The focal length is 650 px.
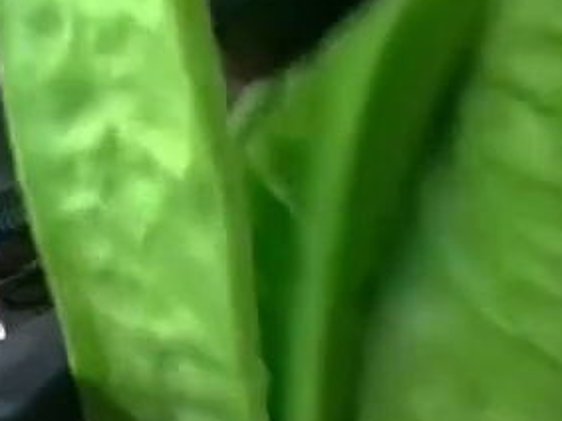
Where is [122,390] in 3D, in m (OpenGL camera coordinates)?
(-0.016, -0.018, -0.069)

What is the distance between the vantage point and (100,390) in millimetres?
72

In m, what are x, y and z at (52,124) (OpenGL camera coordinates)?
(-0.021, 0.008, -0.060)

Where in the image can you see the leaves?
(481,199)

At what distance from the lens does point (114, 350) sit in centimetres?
6.7

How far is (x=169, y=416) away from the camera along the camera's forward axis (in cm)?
6.7

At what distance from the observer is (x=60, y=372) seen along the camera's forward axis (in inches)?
2.70

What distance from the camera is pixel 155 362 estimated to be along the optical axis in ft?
0.214

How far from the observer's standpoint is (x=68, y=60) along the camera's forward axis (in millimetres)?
56

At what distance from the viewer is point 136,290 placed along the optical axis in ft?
0.206

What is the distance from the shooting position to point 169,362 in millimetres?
64
